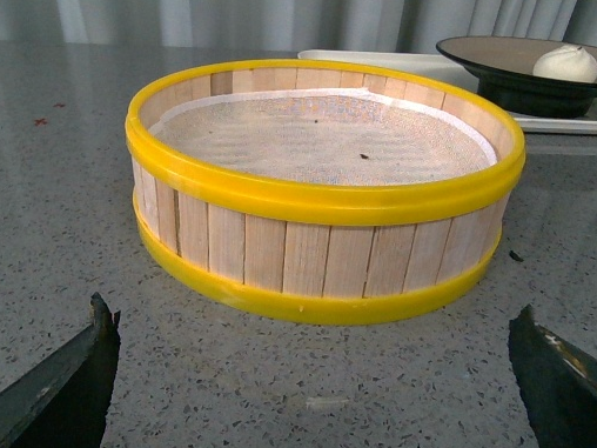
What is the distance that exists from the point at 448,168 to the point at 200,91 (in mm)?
176

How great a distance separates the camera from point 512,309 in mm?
232

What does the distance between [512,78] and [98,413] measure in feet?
1.526

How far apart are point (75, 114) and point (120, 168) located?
0.134m

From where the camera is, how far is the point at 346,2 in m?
0.714

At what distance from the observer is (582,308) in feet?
0.780

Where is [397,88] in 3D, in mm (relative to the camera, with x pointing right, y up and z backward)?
(73, 100, -354)

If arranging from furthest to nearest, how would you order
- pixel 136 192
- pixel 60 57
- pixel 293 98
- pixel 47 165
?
pixel 60 57 → pixel 293 98 → pixel 47 165 → pixel 136 192

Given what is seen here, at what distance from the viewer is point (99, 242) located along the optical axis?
0.822ft

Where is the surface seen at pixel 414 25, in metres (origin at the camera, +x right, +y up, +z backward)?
(0.178, 0.306, -0.740)

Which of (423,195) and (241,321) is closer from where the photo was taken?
(423,195)

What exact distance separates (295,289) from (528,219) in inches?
7.47

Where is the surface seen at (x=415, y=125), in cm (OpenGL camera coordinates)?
(8.4, 7.1, -34.4)

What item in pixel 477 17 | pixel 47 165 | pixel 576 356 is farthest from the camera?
pixel 477 17

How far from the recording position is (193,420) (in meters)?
0.162

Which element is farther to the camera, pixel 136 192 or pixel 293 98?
pixel 293 98

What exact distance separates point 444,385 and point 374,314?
0.134 ft

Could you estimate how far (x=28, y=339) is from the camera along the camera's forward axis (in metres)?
0.186

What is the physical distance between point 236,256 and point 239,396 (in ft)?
0.190

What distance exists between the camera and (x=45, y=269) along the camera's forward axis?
227mm

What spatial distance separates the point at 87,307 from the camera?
0.207 m

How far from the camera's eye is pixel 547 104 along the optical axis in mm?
465

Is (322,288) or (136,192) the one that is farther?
(136,192)
